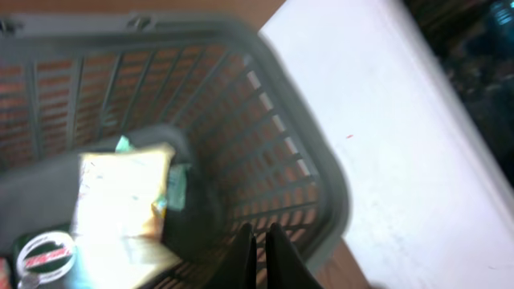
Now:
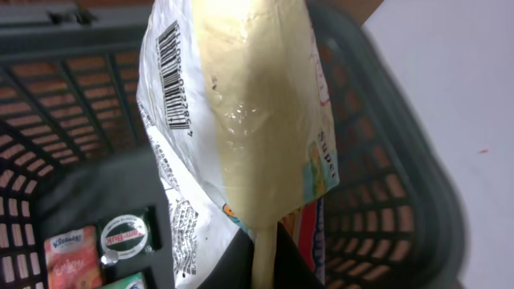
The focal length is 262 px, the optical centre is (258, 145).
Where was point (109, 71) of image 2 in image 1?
[28, 79]
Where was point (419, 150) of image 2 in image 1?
[316, 140]
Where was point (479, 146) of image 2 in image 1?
[347, 133]
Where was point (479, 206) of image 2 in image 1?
[350, 178]
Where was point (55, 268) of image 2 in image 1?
out of view
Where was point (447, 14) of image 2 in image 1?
[322, 33]
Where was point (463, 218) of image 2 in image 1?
[346, 185]
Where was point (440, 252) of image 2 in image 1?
[335, 211]
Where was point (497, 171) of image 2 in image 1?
[359, 150]
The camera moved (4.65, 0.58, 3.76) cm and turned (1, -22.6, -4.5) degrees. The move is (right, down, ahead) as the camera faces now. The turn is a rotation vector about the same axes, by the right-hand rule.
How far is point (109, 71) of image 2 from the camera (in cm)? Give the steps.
Match in image 1: (28, 79)
Lens distortion: small
Without the rotation = (28, 79) rotated by (-1, 22.6, 4.5) degrees = (174, 86)
Parallax in x = 174 - 109 = 65 px
Pixels from centre = 174 - 258 = -84 px
Depth = (focal length · move right - pixels from centre · move ahead) / parallax = (262 · 4.65 - (-84) · 3.76) / 65 = (1218.3 - (-315.84)) / 65 = 1534.14 / 65 = 23.6 cm
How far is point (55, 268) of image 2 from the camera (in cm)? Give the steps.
Match in image 1: out of view, so can't triangulate
Depth ≈ 30.6 cm
